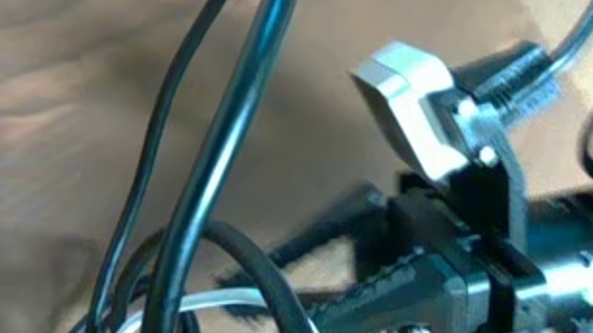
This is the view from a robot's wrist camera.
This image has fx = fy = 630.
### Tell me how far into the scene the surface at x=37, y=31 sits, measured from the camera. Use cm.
It's 32.8 centimeters away.

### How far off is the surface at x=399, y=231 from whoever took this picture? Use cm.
The surface at x=399, y=231 sits about 23.9 centimeters away.

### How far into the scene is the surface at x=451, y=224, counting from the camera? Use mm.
I'd say 229 millimeters.

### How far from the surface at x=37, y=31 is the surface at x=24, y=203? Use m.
Looks like 0.095 meters.

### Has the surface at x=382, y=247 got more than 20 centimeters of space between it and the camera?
yes

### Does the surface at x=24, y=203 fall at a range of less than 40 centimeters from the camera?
yes

